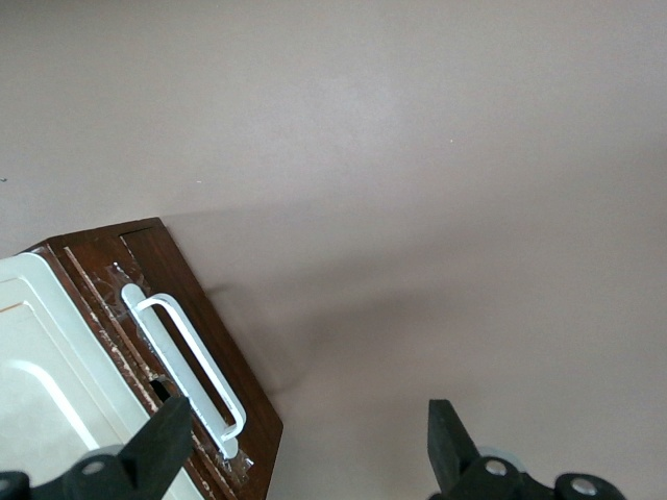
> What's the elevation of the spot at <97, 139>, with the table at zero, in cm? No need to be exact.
0
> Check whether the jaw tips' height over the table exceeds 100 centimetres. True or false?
False
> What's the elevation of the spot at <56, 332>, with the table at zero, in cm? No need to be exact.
25
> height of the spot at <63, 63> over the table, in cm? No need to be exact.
0
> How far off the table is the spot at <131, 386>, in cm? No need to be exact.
22
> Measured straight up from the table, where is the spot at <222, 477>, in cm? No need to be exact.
20
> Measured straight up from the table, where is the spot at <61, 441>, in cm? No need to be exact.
27
